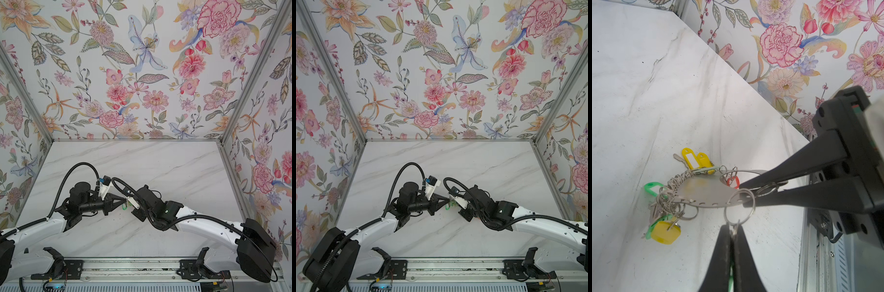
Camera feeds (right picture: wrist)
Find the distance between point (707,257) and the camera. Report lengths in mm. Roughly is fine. 222
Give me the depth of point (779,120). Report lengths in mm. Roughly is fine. 593
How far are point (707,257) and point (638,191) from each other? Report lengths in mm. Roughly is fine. 125
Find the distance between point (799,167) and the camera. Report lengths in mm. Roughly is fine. 116
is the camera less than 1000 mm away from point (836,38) yes
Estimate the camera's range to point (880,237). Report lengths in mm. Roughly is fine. 112
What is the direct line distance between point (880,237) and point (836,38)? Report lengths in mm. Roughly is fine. 610
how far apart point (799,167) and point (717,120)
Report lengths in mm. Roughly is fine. 303
